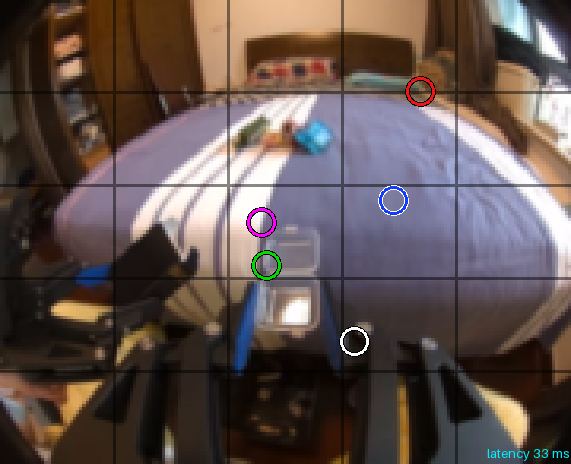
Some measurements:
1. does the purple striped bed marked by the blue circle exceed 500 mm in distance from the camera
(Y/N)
N
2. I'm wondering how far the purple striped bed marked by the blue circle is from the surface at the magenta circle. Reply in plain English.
distance from the surface at the magenta circle to the purple striped bed marked by the blue circle is roughly 146 mm
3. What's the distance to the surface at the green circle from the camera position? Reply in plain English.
Measured from the camera, the surface at the green circle is 145 mm away.
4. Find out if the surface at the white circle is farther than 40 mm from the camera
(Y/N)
Y
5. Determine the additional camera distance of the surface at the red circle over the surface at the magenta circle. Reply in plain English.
The difference in camera distance, the surface at the red circle minus the surface at the magenta circle, is 884 mm.
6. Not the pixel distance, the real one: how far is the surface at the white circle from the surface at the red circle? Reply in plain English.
The distance separating the surface at the white circle and the surface at the red circle is roughly 1766 mm.
